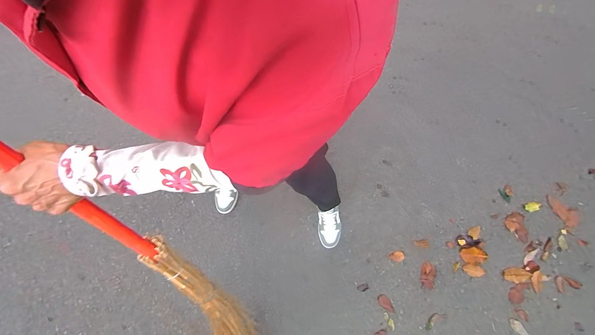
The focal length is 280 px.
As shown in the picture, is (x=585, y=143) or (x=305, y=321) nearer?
(x=305, y=321)

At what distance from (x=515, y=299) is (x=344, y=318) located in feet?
2.13

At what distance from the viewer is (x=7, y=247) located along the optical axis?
1.06 meters

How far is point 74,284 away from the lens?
3.416 ft

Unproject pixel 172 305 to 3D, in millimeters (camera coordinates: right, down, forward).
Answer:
(-452, 502, 1025)

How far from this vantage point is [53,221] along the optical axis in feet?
3.65

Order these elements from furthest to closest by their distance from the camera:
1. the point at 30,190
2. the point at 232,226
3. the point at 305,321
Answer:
the point at 232,226 → the point at 305,321 → the point at 30,190

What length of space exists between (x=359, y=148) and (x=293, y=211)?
412mm

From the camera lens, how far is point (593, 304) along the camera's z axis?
3.462ft

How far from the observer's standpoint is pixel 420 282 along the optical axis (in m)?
1.09

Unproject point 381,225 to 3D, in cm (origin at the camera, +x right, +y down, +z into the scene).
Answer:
(34.6, 24.0, 117.1)

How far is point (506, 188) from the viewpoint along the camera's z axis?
123.9cm

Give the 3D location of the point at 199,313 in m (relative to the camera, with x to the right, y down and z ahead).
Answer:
(-0.353, 0.525, 1.015)

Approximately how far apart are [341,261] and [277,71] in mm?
1069

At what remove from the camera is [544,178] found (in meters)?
1.25

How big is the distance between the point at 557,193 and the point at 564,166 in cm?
15.1

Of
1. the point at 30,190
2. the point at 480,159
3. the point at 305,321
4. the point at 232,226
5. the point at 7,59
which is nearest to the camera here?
the point at 30,190

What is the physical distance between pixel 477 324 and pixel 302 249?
2.255ft

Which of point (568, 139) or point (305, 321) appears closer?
point (305, 321)

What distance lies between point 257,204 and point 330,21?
3.580 feet

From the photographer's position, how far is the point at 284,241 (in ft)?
3.73

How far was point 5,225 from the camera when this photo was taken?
3.586 ft

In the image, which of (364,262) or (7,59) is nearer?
(364,262)
